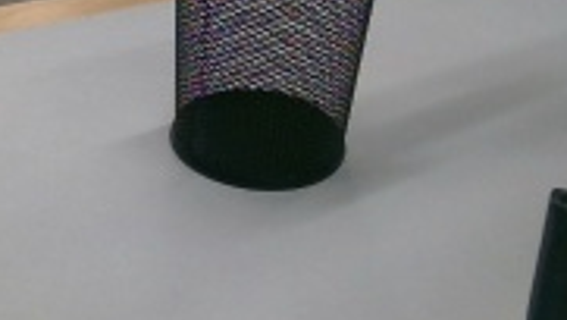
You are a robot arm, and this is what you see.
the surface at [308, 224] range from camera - 285 mm
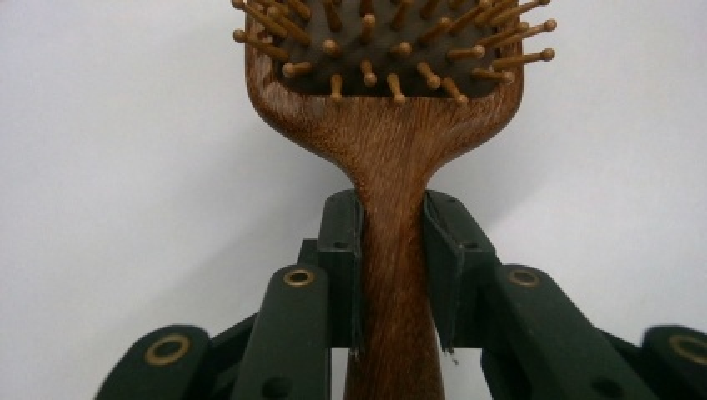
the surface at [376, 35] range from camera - 86 mm
